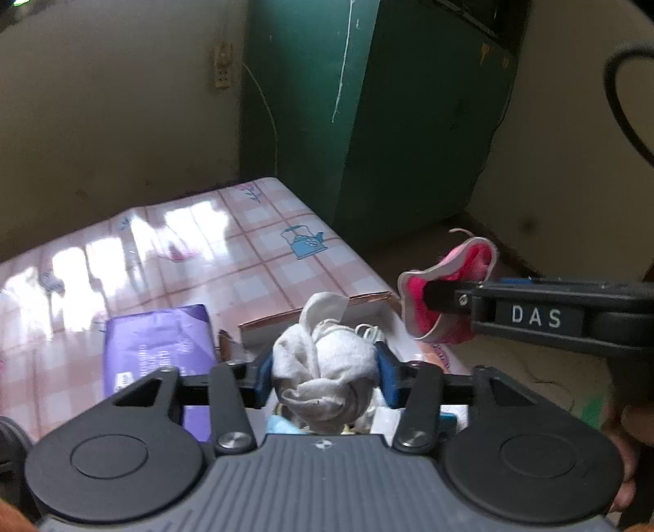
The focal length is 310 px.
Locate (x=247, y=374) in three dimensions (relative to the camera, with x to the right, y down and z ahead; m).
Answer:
(-0.029, 0.035, 0.105)

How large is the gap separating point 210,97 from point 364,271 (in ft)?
2.936

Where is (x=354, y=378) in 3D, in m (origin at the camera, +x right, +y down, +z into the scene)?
(0.011, 0.040, 0.116)

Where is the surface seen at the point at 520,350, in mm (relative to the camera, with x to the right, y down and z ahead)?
(651, 242, 855)

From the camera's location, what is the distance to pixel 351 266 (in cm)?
40.1

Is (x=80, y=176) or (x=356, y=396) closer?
(x=356, y=396)

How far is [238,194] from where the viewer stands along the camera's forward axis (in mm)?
482

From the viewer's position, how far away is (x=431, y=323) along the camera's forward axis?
16.6cm

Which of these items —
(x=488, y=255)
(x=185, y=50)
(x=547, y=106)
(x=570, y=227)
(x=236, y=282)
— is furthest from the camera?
(x=570, y=227)

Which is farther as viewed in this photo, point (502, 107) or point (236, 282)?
point (502, 107)

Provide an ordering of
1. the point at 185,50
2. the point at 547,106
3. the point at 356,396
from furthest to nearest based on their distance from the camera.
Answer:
the point at 547,106 → the point at 185,50 → the point at 356,396

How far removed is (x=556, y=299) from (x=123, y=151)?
1109mm

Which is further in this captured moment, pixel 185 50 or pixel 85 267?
pixel 185 50

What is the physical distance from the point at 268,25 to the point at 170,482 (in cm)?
101.3

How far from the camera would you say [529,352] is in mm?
853

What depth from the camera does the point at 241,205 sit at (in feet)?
1.517

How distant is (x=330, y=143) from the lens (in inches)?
26.25

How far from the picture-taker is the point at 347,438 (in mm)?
62

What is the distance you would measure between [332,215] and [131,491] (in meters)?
0.746

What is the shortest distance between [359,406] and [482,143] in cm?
115.7

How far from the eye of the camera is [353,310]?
322 millimetres

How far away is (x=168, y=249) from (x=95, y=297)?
0.398 ft

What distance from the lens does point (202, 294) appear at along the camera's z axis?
0.333 metres
